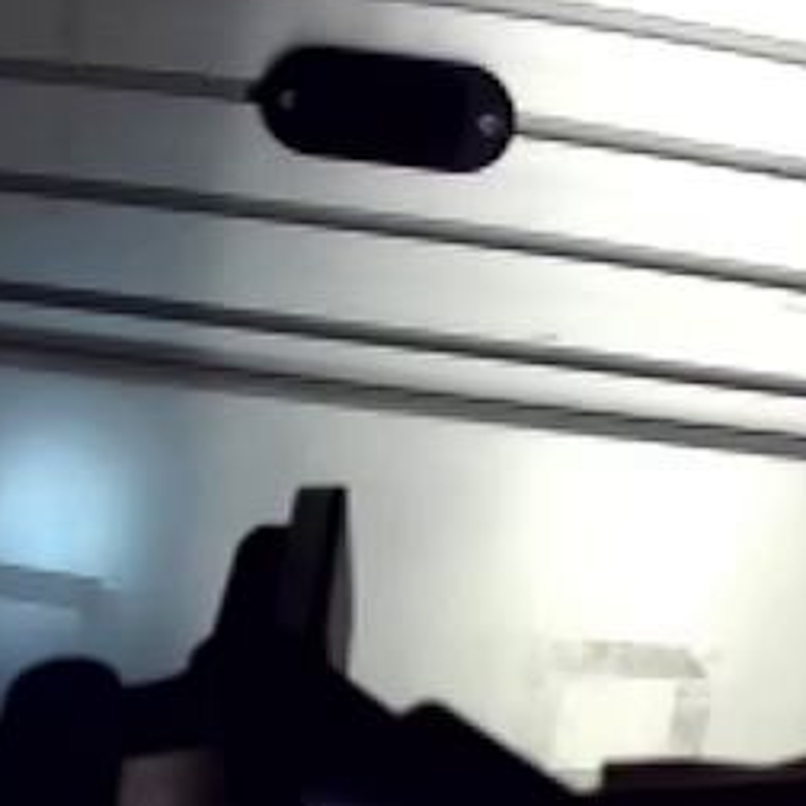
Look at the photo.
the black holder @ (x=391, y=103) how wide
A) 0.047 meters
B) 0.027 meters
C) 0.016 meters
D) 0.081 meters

A

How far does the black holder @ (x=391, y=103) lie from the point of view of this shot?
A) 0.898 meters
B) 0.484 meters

B

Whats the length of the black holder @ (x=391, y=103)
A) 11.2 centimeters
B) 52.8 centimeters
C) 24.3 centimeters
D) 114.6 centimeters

A

